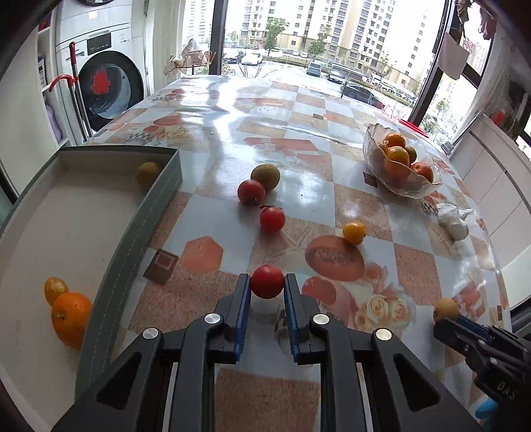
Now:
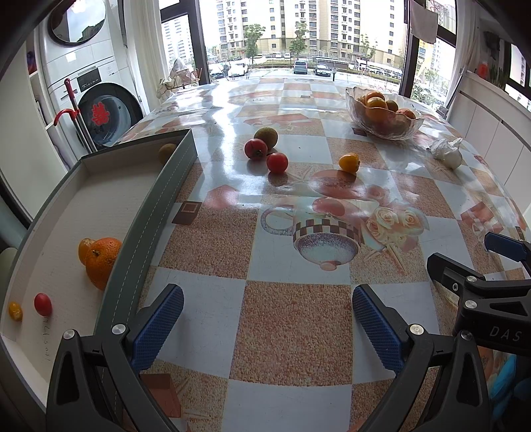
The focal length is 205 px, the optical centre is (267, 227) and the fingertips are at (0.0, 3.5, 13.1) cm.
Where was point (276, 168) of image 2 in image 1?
[270, 227]
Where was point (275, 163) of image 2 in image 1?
[270, 221]
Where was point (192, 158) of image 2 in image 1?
[175, 186]
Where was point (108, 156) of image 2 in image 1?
[86, 155]
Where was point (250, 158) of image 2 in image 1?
[242, 202]
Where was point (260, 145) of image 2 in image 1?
[257, 191]
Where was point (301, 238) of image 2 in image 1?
[283, 329]
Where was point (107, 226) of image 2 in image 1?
[77, 255]
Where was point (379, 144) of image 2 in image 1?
[388, 201]
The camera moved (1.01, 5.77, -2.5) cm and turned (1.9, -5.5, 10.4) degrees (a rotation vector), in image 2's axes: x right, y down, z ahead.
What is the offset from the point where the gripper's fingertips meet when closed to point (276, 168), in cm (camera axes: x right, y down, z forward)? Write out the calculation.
In image 1: (270, 227)
Lens distortion: small
Without the rotation = (270, 227) rotated by (-1.9, 5.5, -10.4) degrees = (290, 231)
Shift in y = 231 - 168 = 63 px
Pixels from centre = 231 - 227 = 4 px
Depth = (focal length × move down - pixels from centre × move ahead) / shift = (205 × 5.77 - 4 × (-2.5)) / 63 = (1182.85 - (-10)) / 63 = 1192.85 / 63 = 18.9 cm
Right of the camera = (x - centre x) × depth / focal length = (276 - 267) × 18.9 / 205 = 0.8 cm
Down from the camera = (y - centre y) × depth / focal length = (168 - 227) × 18.9 / 205 = -5.4 cm
From the fingertips = (right, down, depth) - fingertips = (0.8, -5.4, 18.9) - (0.0, 3.5, 13.1) = (0.8, -8.9, 5.8) cm
Is that point where the fingertips would close? no
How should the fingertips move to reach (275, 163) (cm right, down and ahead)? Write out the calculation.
In image 1: (270, 221)
Lens distortion: small
Without the rotation = (270, 221) rotated by (-1.9, 5.5, -10.4) degrees = (289, 226)
Shift in y = 226 - 163 = 63 px
Pixels from centre = 226 - 227 = -1 px
Depth = (focal length × move down - pixels from centre × move ahead) / shift = (205 × 5.77 - (-1) × (-2.5)) / 63 = (1182.85 - 2.5) / 63 = 1180.35 / 63 = 18.7 cm
Right of the camera ≈ 0.8 cm
Down from the camera ≈ -6.0 cm
From the fingertips = (right, down, depth) - fingertips = (0.8, -6.0, 18.7) - (0.0, 3.5, 13.1) = (0.8, -9.5, 5.6) cm
Is that point where the fingertips would close? no
